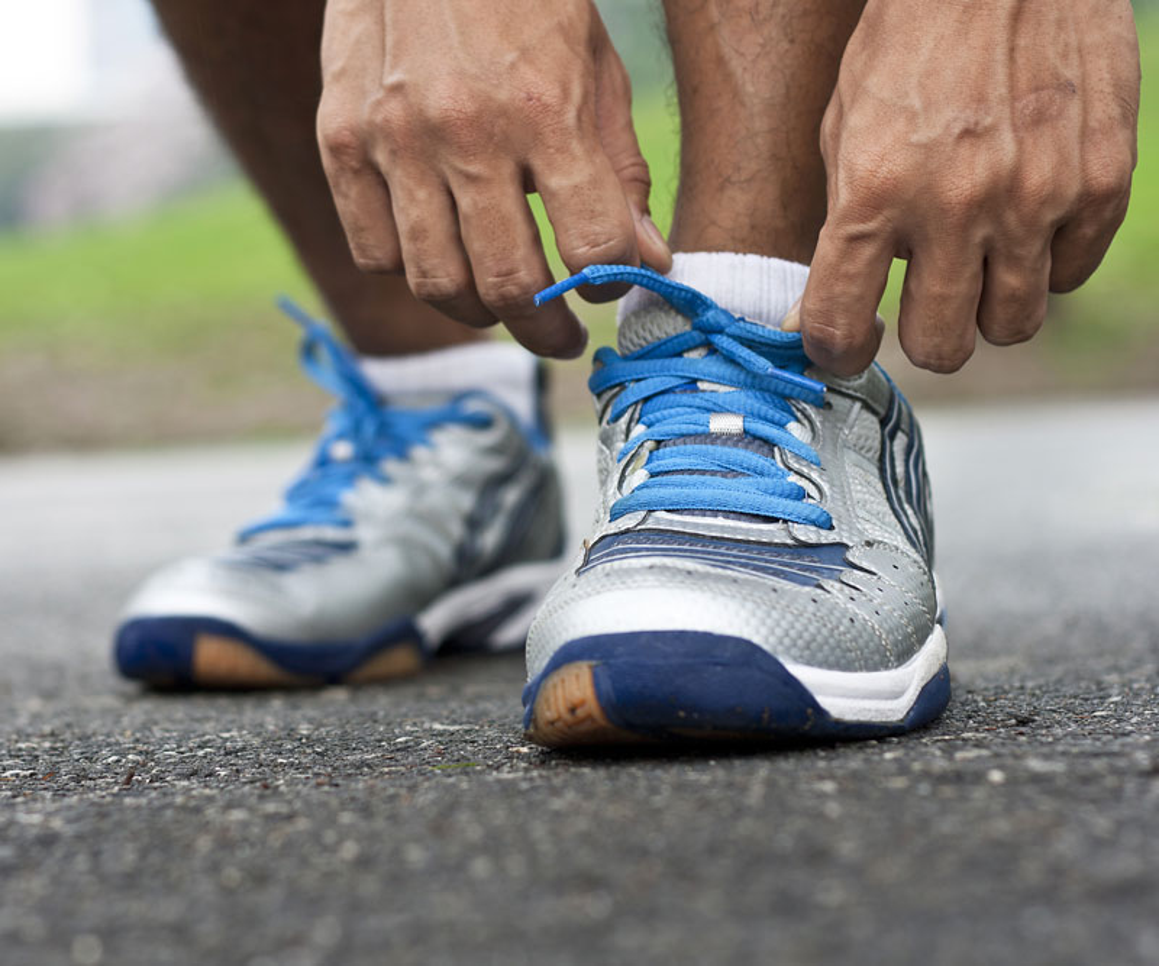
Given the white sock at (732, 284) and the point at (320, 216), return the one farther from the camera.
point at (320, 216)
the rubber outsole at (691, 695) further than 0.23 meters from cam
Yes
